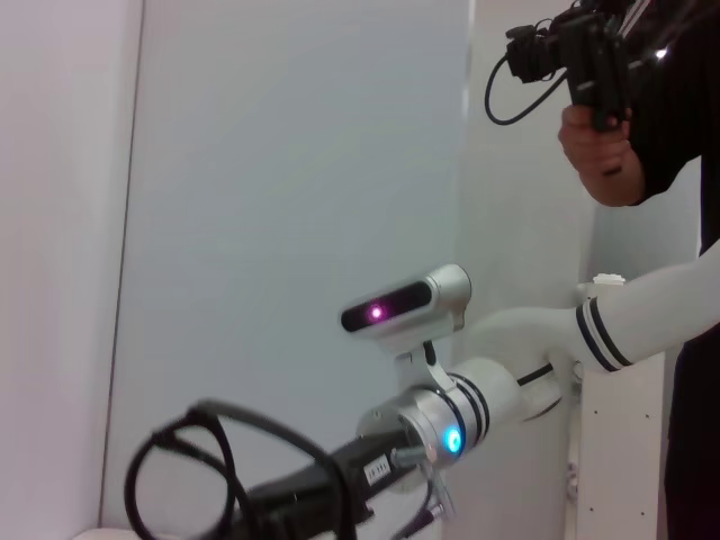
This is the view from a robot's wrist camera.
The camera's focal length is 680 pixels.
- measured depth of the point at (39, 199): 25.1 inches.
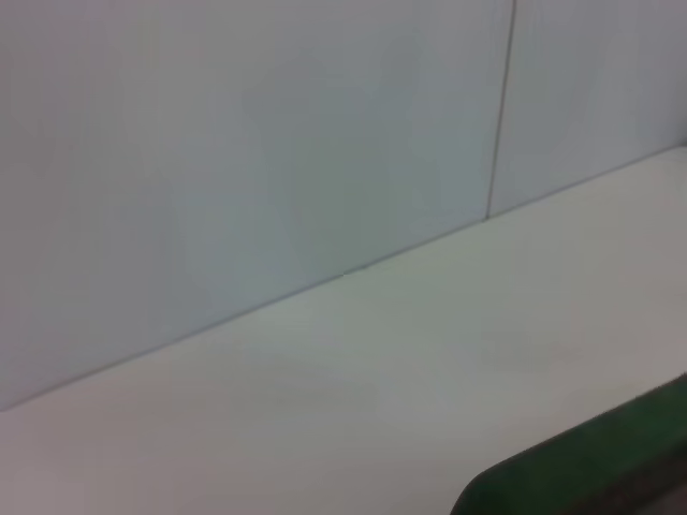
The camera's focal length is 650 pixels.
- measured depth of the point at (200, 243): 13.5 inches.
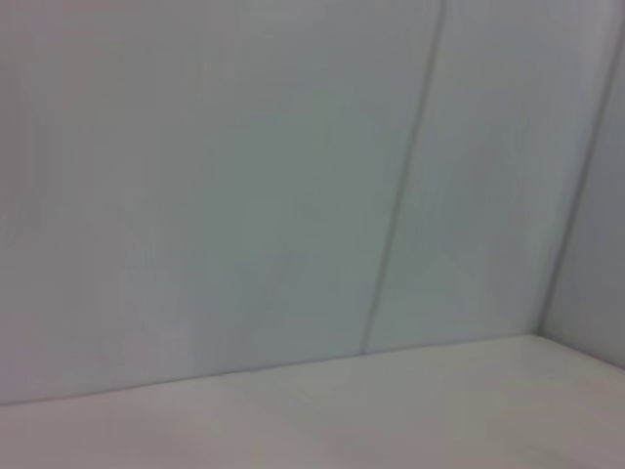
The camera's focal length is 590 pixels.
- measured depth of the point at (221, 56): 15.3 inches.
